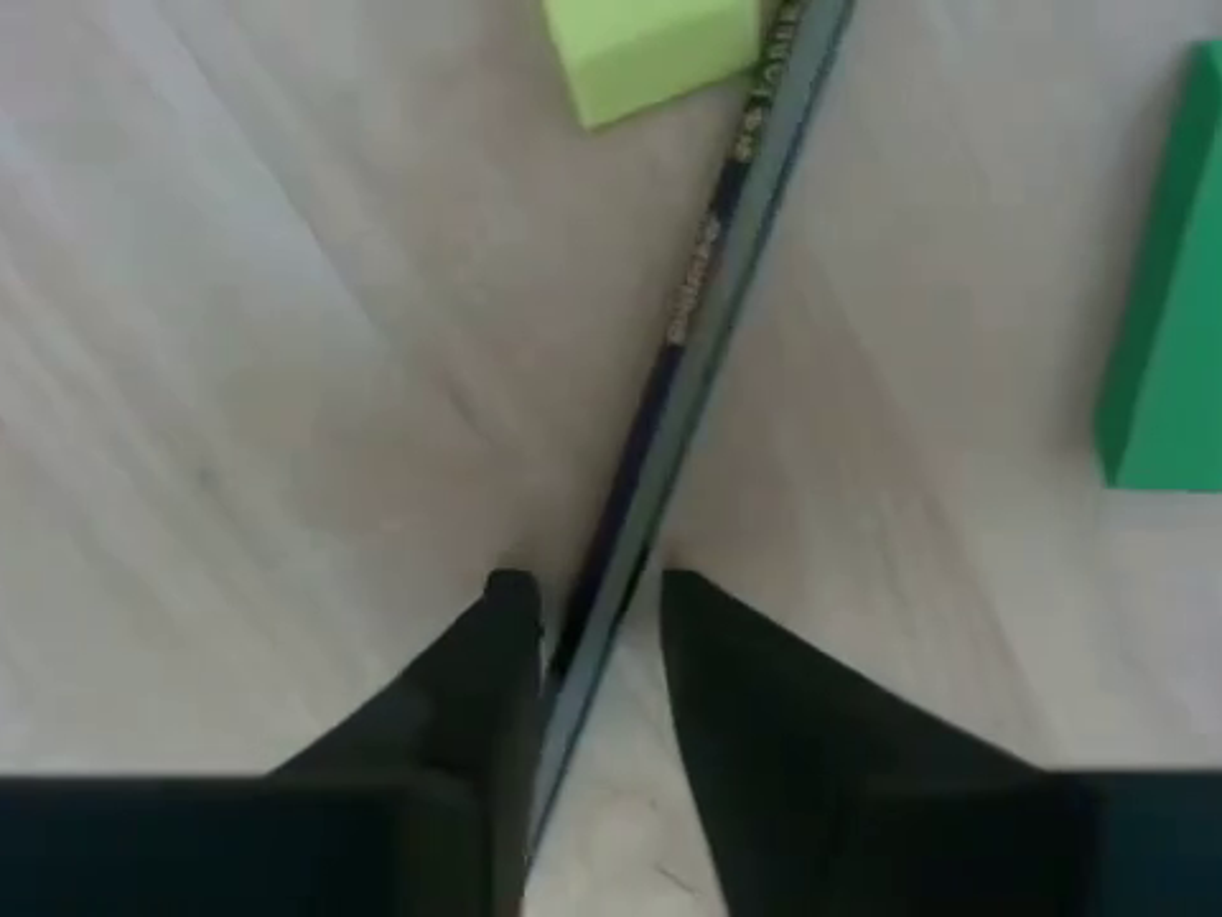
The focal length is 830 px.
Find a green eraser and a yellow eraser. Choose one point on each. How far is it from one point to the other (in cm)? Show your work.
Green eraser: pixel (1213, 266), depth ≈ 8.0 cm
Yellow eraser: pixel (650, 54), depth ≈ 7.6 cm
Gap in the image plane ≈ 5.9 cm
Depth gap = 8.0 - 7.6 = 0.4 cm
Straight-line distance = √(gap in the image plane² + depth gap²) = √(5.9² + 0.4²) = 5.9 cm
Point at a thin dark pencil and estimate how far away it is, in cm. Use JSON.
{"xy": [691, 360], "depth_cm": 8.7}
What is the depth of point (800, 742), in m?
0.065
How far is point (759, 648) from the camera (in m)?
0.081
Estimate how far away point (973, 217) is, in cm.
8.3
